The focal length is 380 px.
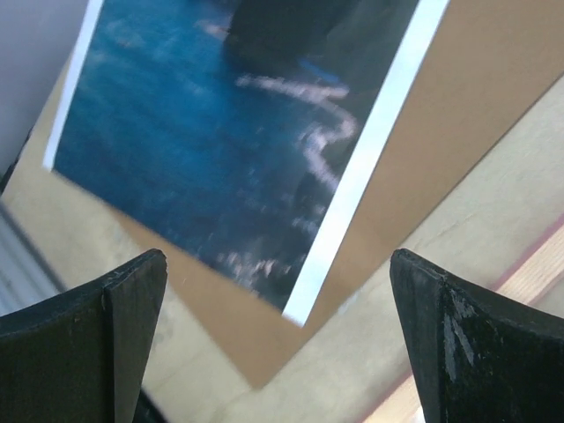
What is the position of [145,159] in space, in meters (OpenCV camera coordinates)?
(-0.112, -0.042, 0.316)

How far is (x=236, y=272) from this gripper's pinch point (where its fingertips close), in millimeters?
136

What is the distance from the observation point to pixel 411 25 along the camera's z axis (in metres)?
0.232

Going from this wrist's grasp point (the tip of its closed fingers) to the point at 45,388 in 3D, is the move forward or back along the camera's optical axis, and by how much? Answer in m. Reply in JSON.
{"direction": "back", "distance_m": 0.076}

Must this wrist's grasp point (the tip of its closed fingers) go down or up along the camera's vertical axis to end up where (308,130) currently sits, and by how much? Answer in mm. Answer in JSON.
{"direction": "up", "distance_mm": 72}

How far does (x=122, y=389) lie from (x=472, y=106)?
220 millimetres

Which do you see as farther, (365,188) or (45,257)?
(45,257)

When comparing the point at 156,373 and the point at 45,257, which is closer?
the point at 156,373

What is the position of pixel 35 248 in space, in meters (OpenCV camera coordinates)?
(-0.245, 0.036, 0.378)

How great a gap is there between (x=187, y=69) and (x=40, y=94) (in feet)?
0.740

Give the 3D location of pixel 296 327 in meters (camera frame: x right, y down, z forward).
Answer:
(0.010, 0.079, 0.260)

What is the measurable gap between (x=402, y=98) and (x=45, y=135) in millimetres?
335

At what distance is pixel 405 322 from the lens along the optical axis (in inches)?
5.20

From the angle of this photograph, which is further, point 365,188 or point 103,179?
point 103,179

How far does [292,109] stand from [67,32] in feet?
0.951

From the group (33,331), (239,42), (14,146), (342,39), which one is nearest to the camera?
(33,331)

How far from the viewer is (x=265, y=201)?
0.270 metres

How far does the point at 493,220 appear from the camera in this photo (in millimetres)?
214

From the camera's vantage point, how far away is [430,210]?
0.227m

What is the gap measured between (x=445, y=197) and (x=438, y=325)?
0.137 meters

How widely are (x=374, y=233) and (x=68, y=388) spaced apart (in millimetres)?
192

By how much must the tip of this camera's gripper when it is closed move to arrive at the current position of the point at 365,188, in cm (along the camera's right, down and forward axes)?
(5.4, -3.2, 9.3)

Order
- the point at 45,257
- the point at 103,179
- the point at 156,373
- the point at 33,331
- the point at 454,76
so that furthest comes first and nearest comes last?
the point at 45,257 → the point at 103,179 → the point at 156,373 → the point at 454,76 → the point at 33,331

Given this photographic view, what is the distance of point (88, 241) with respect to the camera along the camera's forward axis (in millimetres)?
347

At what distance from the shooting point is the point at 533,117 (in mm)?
207

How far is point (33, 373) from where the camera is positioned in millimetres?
69

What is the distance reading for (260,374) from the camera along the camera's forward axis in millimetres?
272
